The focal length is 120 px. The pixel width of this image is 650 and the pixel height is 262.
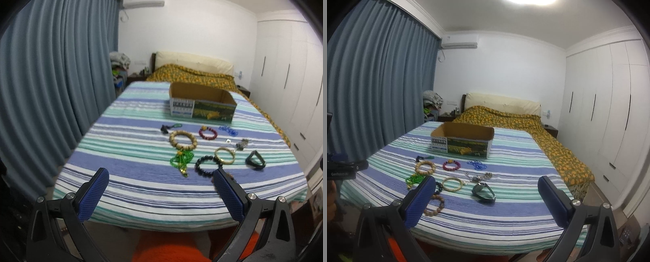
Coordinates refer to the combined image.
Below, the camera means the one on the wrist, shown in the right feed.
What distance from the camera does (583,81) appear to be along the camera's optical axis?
168.6cm

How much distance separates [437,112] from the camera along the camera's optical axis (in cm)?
256.7

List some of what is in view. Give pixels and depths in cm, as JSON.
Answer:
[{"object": "headboard", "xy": [502, 102], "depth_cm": 250.7}, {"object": "bed", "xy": [511, 208], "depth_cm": 30.3}]

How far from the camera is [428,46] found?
5.997ft

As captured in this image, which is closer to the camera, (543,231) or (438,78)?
(543,231)

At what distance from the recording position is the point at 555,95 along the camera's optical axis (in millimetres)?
2532

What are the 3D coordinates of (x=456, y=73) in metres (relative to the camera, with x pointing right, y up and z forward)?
(-0.665, 1.492, 2.485)

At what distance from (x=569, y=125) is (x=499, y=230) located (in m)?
2.731

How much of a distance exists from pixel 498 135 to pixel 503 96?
1.946 meters

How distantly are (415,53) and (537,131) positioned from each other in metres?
2.564

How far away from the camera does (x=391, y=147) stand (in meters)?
0.523

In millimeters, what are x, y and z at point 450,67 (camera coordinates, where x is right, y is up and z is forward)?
(-820, 1650, 2440)

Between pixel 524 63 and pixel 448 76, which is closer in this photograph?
pixel 524 63

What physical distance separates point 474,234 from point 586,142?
7.572 ft

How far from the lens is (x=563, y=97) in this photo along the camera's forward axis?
8.269ft

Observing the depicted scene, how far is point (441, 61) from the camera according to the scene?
2379mm

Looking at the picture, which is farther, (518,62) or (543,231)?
(518,62)

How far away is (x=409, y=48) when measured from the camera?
1.299m
